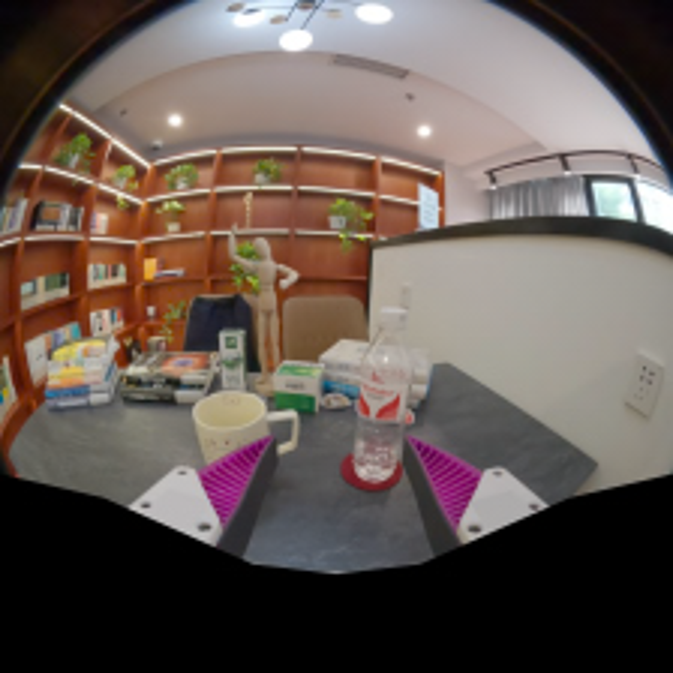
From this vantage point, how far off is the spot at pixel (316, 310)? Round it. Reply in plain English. Looks like 1.15 m.
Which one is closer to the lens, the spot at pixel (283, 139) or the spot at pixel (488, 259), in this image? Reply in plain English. Should be the spot at pixel (488, 259).
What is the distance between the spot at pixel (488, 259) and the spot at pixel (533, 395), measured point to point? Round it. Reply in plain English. About 0.35 m apart.
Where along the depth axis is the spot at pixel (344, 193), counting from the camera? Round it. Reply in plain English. The camera is 2.28 m from the spot at pixel (344, 193).
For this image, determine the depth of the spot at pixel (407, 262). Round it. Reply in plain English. Looks like 1.04 m.
